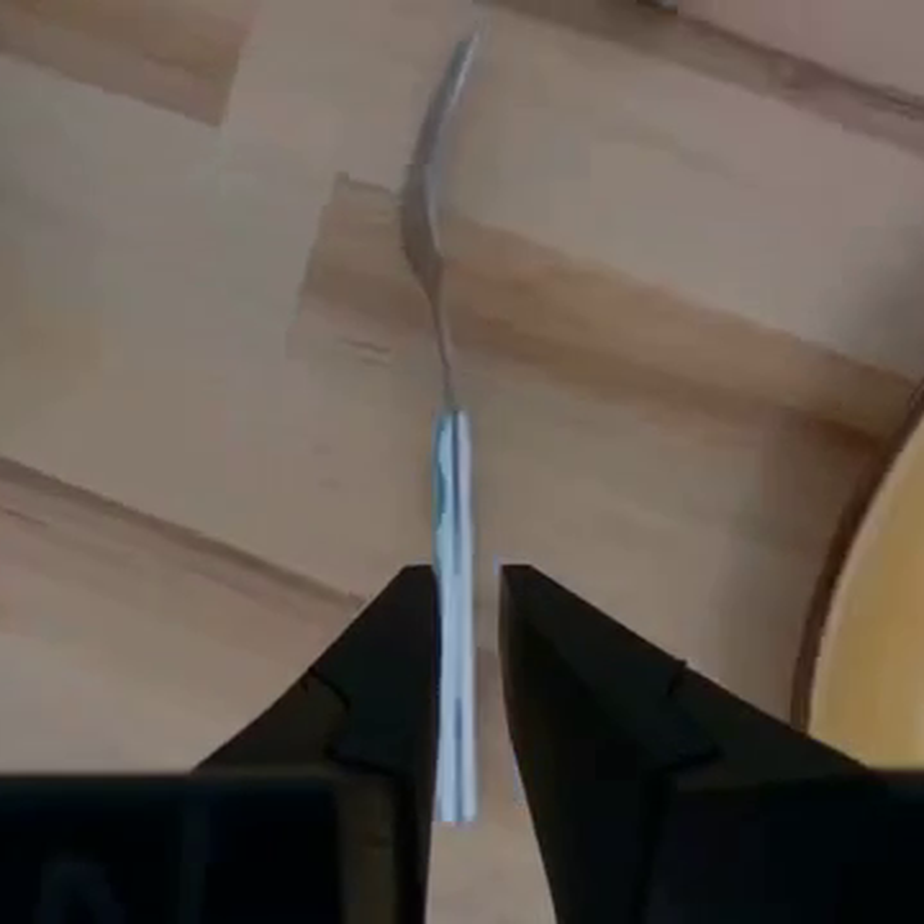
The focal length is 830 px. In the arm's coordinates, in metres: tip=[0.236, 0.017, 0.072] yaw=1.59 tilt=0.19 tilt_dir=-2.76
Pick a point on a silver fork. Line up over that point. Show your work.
Silver fork: at (450, 488)
Where the gripper would land: (465, 485)
Gap right in the picture: about -0.004 m
Gap up in the picture: about -0.001 m
Picture right, in the arm's axes = (cos(yaw), sin(yaw)) = (cos(1.59), sin(1.59)) = (-0.019, 1.000)
Picture up, in the arm's axes = (-sin(yaw), cos(yaw)) = (-1.000, -0.019)
Move = gap right * picture right + gap up * picture up = -0.004 * (-0.019, 1.000) + (-0.001) * (-1.000, -0.019) = (0.001, -0.004) m
New position = tip + move = (0.236, 0.017) + (0.001, -0.004) = (0.237, 0.013) m
Length of the move = sqrt(0.001^2 + (-0.004)^2) = 0.004 m
Lined up already (within 0.02 m)? 0.004 < 0.02, so yes
